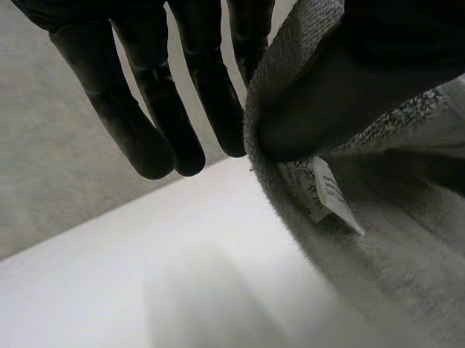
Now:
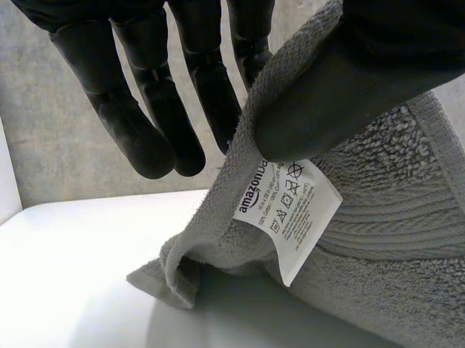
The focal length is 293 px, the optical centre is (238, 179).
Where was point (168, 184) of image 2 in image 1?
[117, 197]
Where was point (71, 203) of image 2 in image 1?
[17, 257]
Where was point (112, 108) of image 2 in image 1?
on the gripper
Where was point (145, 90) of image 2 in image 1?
on the gripper
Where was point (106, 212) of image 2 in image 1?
[57, 254]
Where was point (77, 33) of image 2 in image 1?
on the gripper
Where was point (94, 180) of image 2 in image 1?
[33, 223]
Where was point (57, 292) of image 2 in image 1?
out of view
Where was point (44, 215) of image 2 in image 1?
out of view
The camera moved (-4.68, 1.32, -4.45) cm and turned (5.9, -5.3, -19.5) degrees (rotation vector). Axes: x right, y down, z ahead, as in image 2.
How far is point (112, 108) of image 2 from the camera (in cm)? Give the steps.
Match in image 1: it moves with the camera, so can't triangulate
Depth ≈ 11.8 cm
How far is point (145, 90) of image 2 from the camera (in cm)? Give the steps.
Match in image 1: it moves with the camera, so can't triangulate
Depth ≈ 14.0 cm
